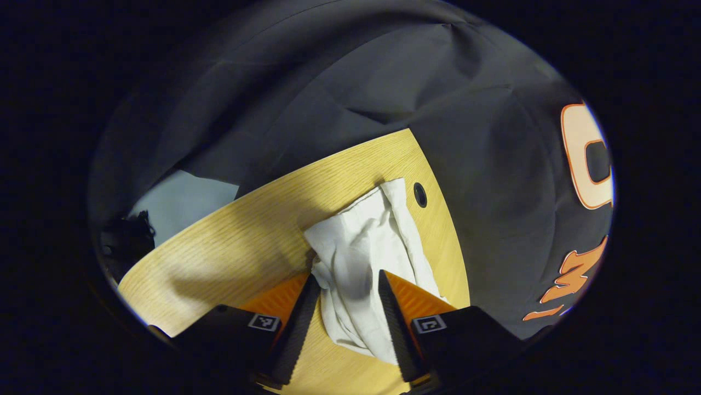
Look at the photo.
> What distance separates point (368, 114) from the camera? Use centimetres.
31.5 centimetres
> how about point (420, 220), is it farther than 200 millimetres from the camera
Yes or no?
Yes
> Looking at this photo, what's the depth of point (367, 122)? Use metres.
0.332 metres
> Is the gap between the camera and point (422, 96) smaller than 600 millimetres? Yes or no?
Yes
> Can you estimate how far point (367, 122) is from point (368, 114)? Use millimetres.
20 millimetres
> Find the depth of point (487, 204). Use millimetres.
381 millimetres
